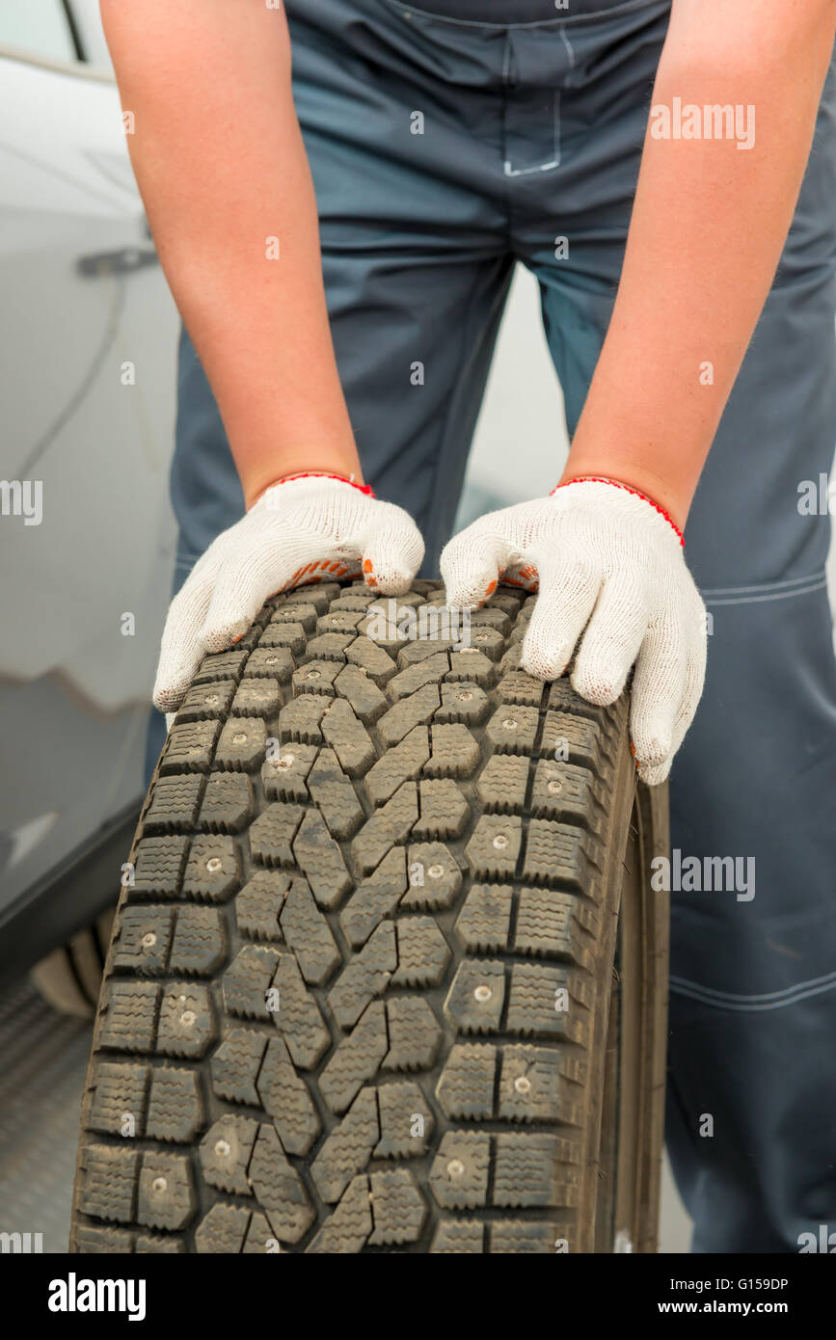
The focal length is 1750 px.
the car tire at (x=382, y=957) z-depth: 71.7 cm.
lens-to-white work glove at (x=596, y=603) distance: 80.9 cm.
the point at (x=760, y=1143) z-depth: 108.8 cm.
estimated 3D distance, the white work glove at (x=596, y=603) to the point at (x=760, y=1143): 44.8 cm.
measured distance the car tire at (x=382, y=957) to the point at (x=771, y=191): 42.7 cm.
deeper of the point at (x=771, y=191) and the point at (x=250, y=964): The point at (x=771, y=191).
